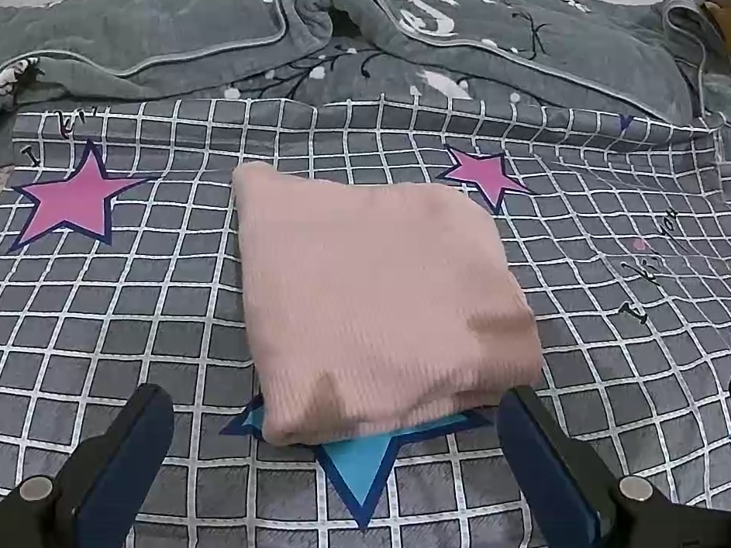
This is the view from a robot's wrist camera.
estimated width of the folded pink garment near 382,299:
194 mm
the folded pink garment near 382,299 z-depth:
313 mm
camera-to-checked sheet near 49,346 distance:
322 mm
